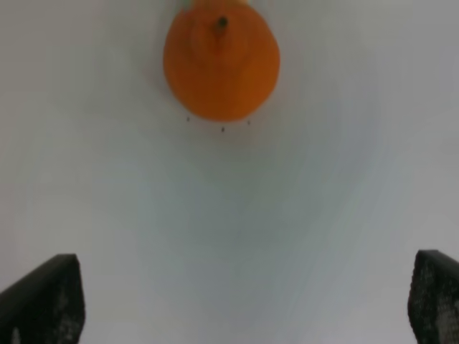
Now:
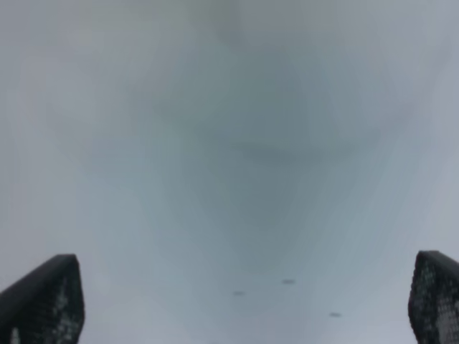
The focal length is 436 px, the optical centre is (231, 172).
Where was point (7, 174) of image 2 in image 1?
out of view
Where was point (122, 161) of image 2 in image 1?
out of view
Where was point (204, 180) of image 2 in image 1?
out of view
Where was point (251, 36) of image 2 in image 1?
out of view
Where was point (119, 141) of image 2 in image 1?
out of view
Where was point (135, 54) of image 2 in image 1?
out of view
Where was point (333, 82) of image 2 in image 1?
out of view
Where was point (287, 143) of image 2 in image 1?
out of view
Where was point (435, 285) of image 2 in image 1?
on the gripper
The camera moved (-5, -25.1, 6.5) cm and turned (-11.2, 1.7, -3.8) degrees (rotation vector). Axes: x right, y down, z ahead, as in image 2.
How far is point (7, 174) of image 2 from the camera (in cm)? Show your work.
Same point in image 1: out of view, so can't triangulate
Depth by eye ~ 25.3 cm
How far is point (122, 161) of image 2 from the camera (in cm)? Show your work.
Same point in image 1: out of view, so can't triangulate
Depth by eye ~ 25.5 cm
